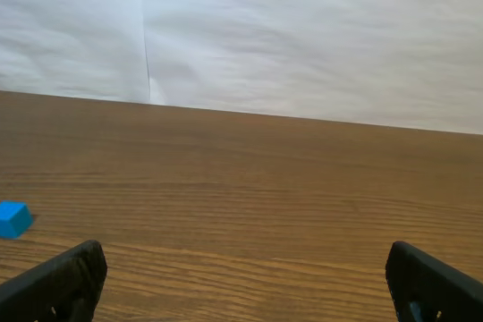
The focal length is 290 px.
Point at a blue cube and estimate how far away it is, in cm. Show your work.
Position in the image: (8, 219)
Endpoints: (0, 203), (19, 235)
Apparent size = sqrt((19 - 0)**2 + (235 - 203)**2) = 37 px
Actual size ~ 4.0 cm
Depth = focal length * actual size / apparent size = 290 * 4.0 / 37 = 31.4 cm
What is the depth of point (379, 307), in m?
0.272
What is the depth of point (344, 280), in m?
0.294
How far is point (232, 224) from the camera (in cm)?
35.0
